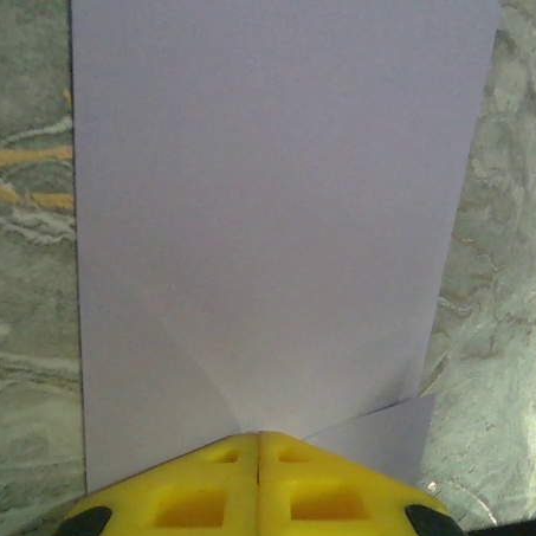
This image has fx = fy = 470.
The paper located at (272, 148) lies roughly 6.0cm from the fingertips.
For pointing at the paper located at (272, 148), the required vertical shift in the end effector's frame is up.
